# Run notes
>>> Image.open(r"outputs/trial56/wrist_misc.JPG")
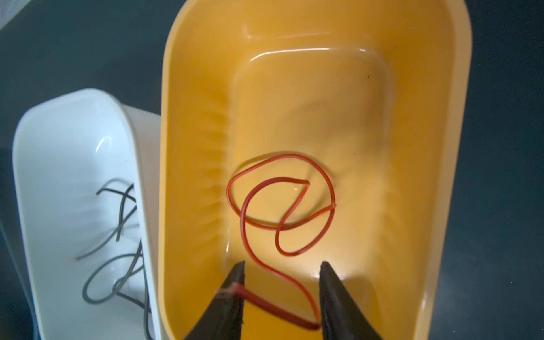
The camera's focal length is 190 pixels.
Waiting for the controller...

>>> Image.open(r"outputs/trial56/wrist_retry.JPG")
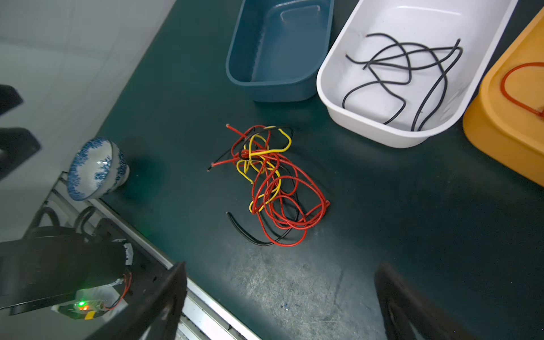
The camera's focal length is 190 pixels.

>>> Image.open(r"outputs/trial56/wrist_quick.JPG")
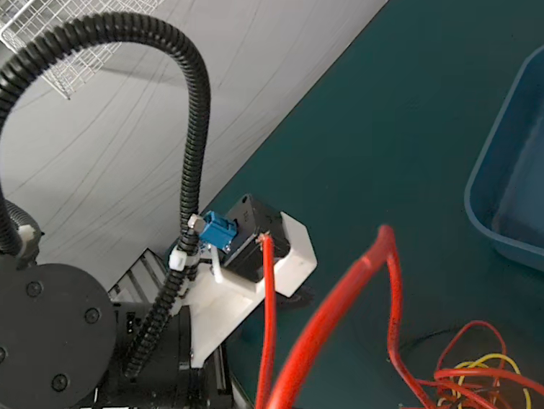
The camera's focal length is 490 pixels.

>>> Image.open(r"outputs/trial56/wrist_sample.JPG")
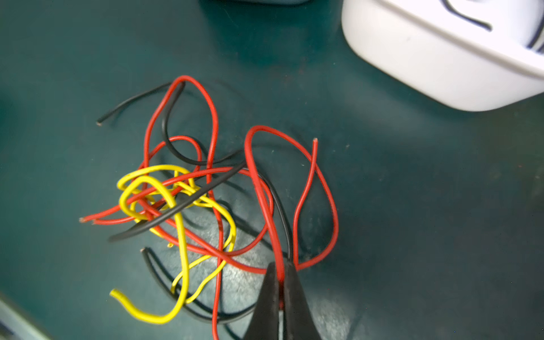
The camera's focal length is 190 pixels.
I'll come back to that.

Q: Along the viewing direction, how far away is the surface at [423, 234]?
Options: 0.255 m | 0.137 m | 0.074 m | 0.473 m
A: 0.137 m
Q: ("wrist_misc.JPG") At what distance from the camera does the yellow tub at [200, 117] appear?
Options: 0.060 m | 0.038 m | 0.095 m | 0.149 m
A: 0.149 m
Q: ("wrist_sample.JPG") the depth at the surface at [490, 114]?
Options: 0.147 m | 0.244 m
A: 0.147 m
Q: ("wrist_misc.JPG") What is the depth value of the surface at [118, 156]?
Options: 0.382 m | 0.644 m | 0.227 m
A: 0.227 m
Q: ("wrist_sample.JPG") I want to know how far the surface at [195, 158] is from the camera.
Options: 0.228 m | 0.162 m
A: 0.162 m
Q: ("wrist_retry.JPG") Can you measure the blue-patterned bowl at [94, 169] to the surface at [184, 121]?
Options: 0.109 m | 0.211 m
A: 0.211 m
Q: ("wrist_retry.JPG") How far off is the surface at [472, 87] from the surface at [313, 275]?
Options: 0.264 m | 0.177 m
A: 0.264 m
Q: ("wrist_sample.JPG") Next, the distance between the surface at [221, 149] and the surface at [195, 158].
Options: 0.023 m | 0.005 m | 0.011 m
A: 0.023 m
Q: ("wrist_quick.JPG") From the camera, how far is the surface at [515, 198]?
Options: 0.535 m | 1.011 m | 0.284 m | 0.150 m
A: 0.535 m
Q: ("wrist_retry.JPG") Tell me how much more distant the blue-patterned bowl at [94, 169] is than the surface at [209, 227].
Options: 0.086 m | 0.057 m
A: 0.086 m
